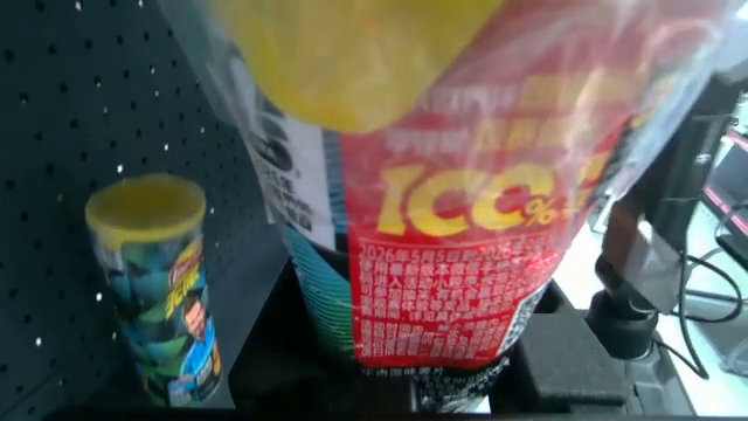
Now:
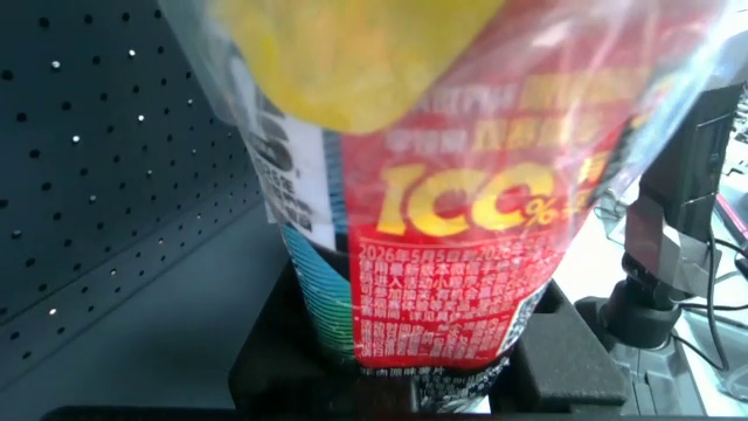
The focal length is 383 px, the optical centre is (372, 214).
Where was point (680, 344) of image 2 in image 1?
[665, 349]
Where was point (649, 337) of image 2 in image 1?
[630, 347]
